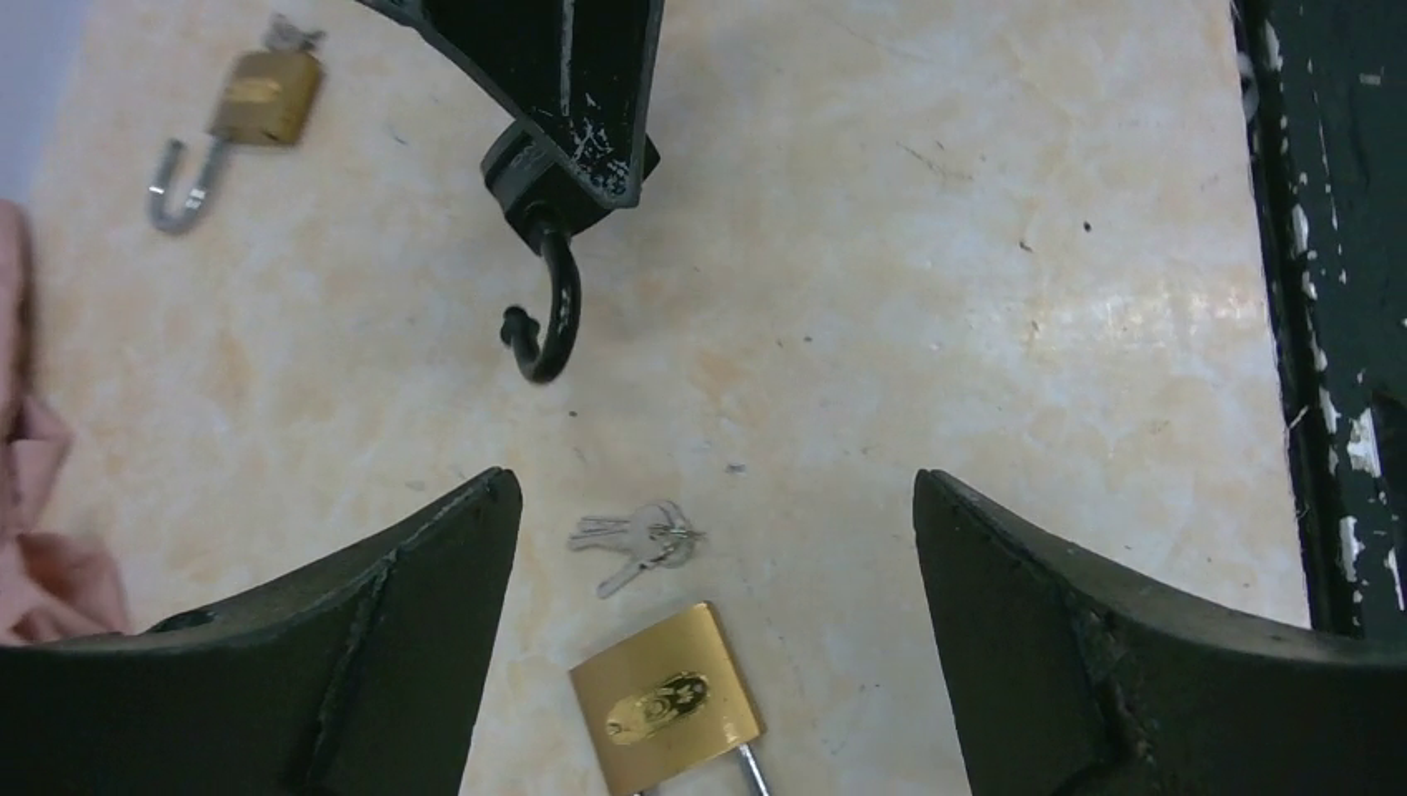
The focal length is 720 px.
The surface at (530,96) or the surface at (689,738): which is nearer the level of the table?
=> the surface at (689,738)
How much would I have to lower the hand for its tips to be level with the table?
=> 10.1 centimeters
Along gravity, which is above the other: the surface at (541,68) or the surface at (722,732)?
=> the surface at (541,68)
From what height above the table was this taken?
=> 24.1 centimeters
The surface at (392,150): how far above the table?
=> 0.0 centimeters
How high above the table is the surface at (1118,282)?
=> 0.0 centimeters
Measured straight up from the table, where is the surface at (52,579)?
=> 2.5 centimeters
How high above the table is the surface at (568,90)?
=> 9.8 centimeters
